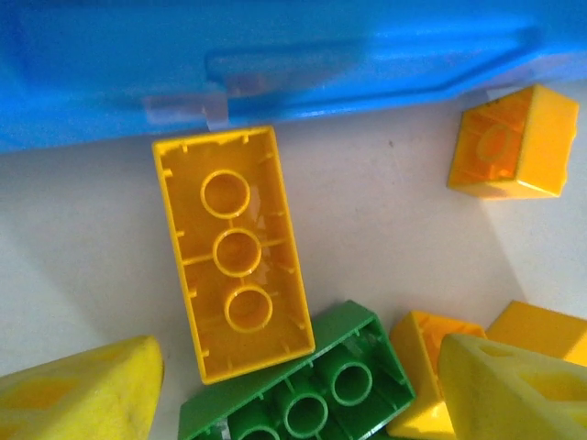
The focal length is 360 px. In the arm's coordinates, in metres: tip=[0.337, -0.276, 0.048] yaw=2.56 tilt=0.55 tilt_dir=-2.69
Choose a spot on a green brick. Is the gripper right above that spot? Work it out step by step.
Green brick: at (303, 394)
Where the gripper would land: (293, 346)
Gap right in the image: about 0.003 m
Gap up in the image: about -0.014 m
Image right, in the arm's axes = (cos(yaw), sin(yaw)) = (cos(2.56), sin(2.56)) = (-0.836, 0.549)
Image up, in the arm's axes = (-sin(yaw), cos(yaw)) = (-0.549, -0.836)
Move = gap right * image right + gap up * image up = 0.003 * (-0.836, 0.549) + (-0.014) * (-0.549, -0.836) = (0.005, 0.013) m
New position = tip + move = (0.337, -0.276) + (0.005, 0.013) = (0.342, -0.263) m
Length of the move = sqrt(0.005^2 + 0.013^2) = 0.014 m
Lined up (within 0.02 m)? 0.014 < 0.02, so yes
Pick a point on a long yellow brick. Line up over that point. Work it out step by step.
Long yellow brick: at (234, 252)
Where the gripper would land: (293, 346)
Gap right in the image: about -0.015 m
Gap up in the image: about 0.027 m
Image right, in the arm's axes = (cos(yaw), sin(yaw)) = (cos(2.56), sin(2.56)) = (-0.836, 0.549)
Image up, in the arm's axes = (-sin(yaw), cos(yaw)) = (-0.549, -0.836)
Move = gap right * image right + gap up * image up = -0.015 * (-0.836, 0.549) + 0.027 * (-0.549, -0.836) = (-0.002, -0.031) m
New position = tip + move = (0.337, -0.276) + (-0.002, -0.031) = (0.335, -0.307) m
Length of the move = sqrt((-0.002)^2 + (-0.031)^2) = 0.031 m
Already lined up (within 0.02 m)? 0.031 >= 0.02, so no
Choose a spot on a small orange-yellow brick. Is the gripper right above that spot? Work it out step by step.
Small orange-yellow brick: at (514, 142)
Where the gripper would land: (293, 346)
Gap right in the image: about 0.071 m
Gap up in the image: about 0.059 m
Image right, in the arm's axes = (cos(yaw), sin(yaw)) = (cos(2.56), sin(2.56)) = (-0.836, 0.549)
Image up, in the arm's axes = (-sin(yaw), cos(yaw)) = (-0.549, -0.836)
Move = gap right * image right + gap up * image up = 0.071 * (-0.836, 0.549) + 0.059 * (-0.549, -0.836) = (-0.092, -0.010) m
New position = tip + move = (0.337, -0.276) + (-0.092, -0.010) = (0.245, -0.286) m
Length of the move = sqrt((-0.092)^2 + (-0.010)^2) = 0.093 m
Lined up (within 0.02 m)? 0.093 >= 0.02, so no
